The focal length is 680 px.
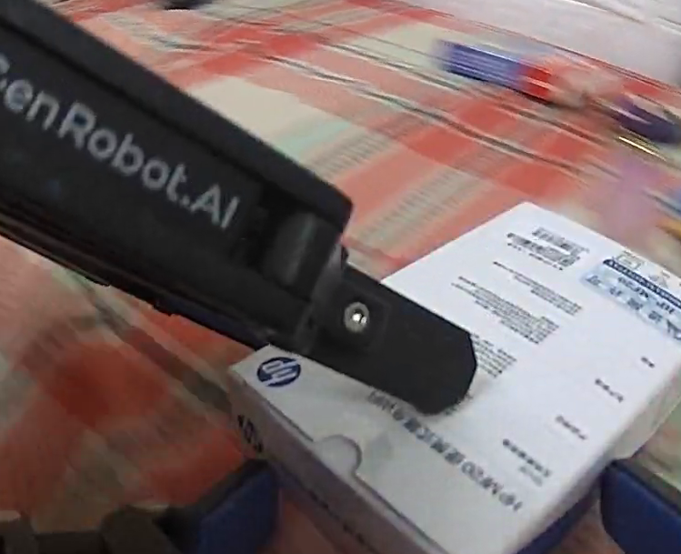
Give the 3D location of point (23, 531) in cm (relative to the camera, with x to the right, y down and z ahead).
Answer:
(-4.5, 3.4, 8.1)

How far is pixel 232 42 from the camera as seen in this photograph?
430 mm

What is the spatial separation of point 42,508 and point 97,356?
5.4cm

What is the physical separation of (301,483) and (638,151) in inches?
11.02

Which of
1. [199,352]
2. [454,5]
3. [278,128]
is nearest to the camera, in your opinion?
[199,352]

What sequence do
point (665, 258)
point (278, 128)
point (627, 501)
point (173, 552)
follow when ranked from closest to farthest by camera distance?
point (173, 552) → point (627, 501) → point (665, 258) → point (278, 128)

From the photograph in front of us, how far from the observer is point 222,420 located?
17.2 cm

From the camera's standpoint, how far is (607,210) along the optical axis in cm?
27.6

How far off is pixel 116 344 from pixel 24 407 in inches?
1.37

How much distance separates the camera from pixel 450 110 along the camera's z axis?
0.36m

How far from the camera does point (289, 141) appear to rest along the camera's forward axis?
30.9 centimetres

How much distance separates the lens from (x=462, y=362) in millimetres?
116

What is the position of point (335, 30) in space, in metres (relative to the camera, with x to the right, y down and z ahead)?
(-0.008, -0.177, 0.465)

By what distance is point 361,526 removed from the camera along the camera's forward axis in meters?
0.12

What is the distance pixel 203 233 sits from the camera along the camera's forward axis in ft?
0.25

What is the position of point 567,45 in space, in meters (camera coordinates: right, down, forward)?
(0.189, -0.202, 0.535)

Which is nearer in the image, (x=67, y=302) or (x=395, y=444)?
(x=395, y=444)

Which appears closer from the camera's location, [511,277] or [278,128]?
[511,277]

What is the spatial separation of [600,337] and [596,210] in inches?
5.98

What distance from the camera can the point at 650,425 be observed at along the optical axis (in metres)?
0.14

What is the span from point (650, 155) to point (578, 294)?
221 millimetres

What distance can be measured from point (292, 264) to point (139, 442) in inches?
3.99

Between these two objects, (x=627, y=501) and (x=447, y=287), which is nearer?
(x=627, y=501)
